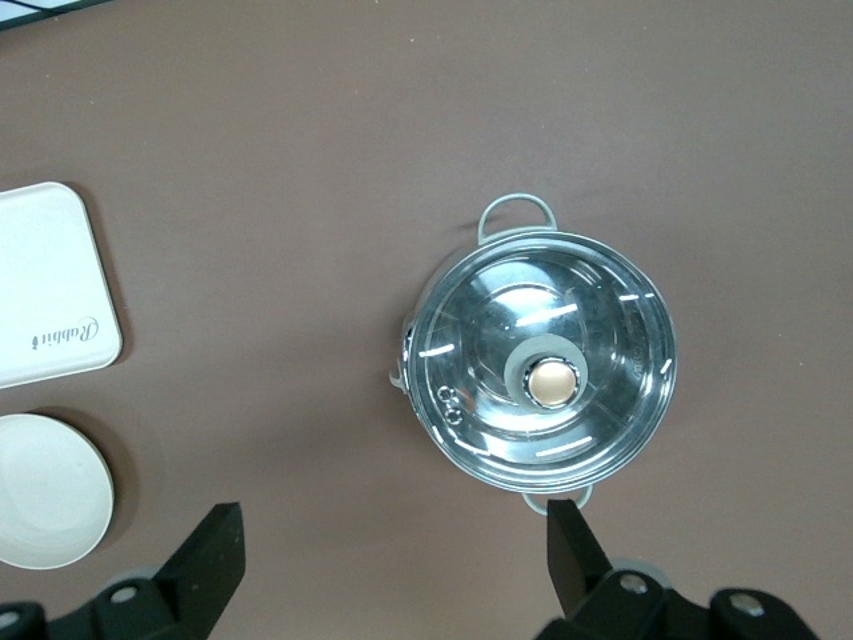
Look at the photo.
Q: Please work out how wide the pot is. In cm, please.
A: 24.7 cm
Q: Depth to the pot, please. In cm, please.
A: 41.2 cm
